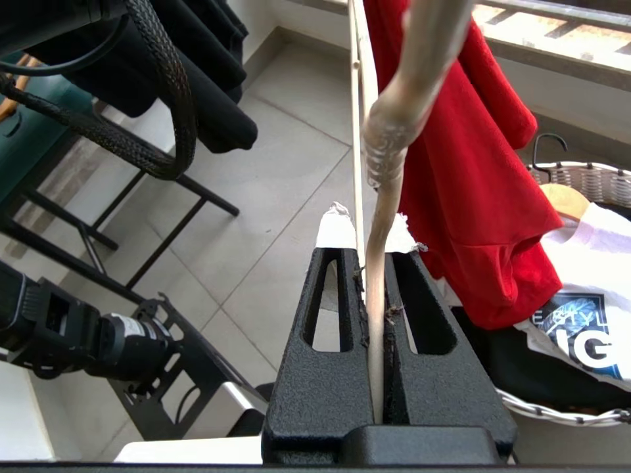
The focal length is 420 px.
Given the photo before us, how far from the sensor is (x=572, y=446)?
0.746m

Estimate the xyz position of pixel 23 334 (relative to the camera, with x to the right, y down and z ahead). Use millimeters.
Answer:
(-299, 100, 442)

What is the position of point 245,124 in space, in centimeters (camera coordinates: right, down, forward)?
(-10.8, -17.4, 66.6)

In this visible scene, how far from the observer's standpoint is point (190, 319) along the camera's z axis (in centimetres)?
130.2

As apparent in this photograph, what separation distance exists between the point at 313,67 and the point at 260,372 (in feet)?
3.409

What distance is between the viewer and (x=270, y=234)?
129.5cm

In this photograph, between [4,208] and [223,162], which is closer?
[4,208]

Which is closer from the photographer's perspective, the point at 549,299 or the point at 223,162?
the point at 549,299

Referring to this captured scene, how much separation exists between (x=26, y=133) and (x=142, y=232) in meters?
0.697

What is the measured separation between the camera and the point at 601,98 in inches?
30.95

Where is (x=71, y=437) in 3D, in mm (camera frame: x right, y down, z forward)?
(-776, 641, 1368)

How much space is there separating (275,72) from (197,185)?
61.3 cm

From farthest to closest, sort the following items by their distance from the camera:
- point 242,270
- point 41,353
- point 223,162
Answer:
point 223,162 → point 242,270 → point 41,353

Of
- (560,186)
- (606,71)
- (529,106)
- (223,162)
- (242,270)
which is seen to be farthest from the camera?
(223,162)

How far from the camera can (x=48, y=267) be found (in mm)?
1542

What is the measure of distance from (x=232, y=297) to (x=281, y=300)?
0.173 metres

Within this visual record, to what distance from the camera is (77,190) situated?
1.479 meters

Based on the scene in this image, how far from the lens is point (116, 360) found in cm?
57.1

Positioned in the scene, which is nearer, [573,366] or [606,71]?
[573,366]

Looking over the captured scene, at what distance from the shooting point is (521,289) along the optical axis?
20.30 inches

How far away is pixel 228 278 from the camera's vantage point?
4.264 feet

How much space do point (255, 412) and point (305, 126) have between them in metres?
1.052

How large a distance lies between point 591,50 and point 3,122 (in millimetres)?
1203
